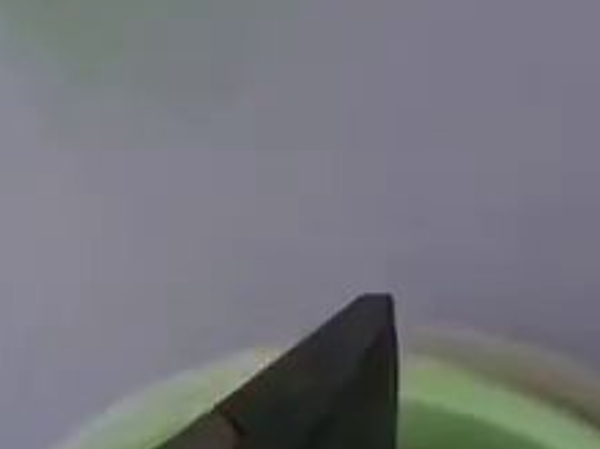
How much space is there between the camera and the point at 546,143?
0.726ft

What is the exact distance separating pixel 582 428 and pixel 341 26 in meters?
0.139

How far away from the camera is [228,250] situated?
0.270 m

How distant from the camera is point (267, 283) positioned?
10.28 inches

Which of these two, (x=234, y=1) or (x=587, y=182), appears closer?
(x=587, y=182)

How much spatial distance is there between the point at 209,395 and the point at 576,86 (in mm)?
127

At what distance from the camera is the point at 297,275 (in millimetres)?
256

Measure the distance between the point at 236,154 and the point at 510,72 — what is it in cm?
8.8

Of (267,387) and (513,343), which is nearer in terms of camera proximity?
(267,387)

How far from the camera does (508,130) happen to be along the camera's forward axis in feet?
0.746

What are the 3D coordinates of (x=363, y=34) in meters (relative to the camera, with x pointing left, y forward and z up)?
(-0.019, 0.256, 0.055)

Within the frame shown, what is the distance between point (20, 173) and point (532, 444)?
0.682 ft

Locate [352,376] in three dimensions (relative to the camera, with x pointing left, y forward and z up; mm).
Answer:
(-5, 81, -14)

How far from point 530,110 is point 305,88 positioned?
7.0 cm

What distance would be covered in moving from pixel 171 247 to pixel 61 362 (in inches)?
2.10

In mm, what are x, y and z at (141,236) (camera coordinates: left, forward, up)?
(47, 289, -4)

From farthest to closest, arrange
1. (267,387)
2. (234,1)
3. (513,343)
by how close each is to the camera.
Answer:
1. (234,1)
2. (513,343)
3. (267,387)

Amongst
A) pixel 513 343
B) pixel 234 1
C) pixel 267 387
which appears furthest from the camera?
pixel 234 1

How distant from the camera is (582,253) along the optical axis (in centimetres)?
21.2

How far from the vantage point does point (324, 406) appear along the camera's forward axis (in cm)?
7.6

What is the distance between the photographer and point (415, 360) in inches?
8.05

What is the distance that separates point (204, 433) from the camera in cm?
7.3
